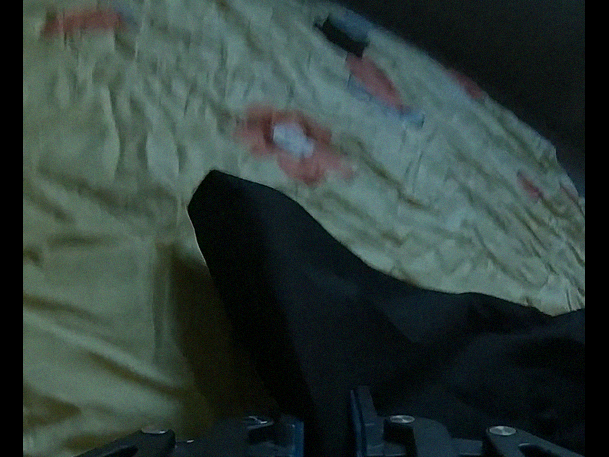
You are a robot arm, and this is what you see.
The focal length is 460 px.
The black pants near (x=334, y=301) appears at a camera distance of 16.2 centimeters.
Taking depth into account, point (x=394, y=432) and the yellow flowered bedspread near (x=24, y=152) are 20.9 centimeters apart.
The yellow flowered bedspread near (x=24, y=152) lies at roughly 20.0 centimeters from the camera.
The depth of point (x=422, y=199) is 38.5 centimeters.
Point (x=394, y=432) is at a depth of 9.3 centimeters.
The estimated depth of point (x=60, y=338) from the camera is 14.7 centimeters.
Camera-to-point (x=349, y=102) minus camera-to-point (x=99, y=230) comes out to 26.3 centimeters.
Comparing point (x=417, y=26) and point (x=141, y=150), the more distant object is point (x=417, y=26).
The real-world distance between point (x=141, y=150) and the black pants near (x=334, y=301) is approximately 14.7 centimeters.
